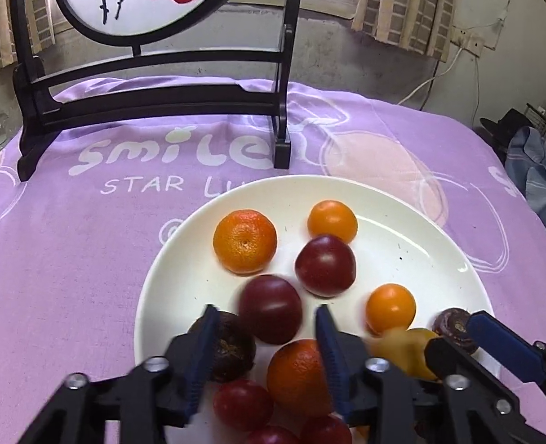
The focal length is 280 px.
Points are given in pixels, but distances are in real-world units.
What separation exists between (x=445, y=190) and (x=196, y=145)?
0.990 feet

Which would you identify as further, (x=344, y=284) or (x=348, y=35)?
(x=348, y=35)

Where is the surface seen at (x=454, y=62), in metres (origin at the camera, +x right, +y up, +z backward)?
(0.699, 0.632, -0.765)

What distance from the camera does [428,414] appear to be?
0.188 feet

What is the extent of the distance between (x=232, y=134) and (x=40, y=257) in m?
0.25

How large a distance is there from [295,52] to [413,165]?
2.329ft

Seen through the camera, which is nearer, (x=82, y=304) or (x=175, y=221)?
(x=82, y=304)

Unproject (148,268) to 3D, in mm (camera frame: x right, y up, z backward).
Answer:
(-94, -34, -191)

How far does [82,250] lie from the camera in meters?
0.19

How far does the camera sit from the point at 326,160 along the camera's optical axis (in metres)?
0.31

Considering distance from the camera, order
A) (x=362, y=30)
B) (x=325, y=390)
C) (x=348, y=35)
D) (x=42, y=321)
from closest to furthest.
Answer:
(x=325, y=390) → (x=42, y=321) → (x=362, y=30) → (x=348, y=35)

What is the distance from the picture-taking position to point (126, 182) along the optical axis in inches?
9.59

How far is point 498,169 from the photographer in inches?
14.31

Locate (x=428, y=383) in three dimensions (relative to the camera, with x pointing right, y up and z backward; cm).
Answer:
(5.0, -5.0, -6.7)

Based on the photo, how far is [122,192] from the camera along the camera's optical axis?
235mm

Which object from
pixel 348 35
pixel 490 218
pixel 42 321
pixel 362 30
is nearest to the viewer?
pixel 42 321

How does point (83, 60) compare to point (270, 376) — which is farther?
point (83, 60)

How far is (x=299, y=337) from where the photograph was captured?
6.54 inches

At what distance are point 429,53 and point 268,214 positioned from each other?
32.60 inches

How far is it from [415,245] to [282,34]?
0.803 ft

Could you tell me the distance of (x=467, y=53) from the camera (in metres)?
0.73

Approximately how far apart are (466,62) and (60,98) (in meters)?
1.28

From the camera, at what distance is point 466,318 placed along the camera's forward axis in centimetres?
16.1
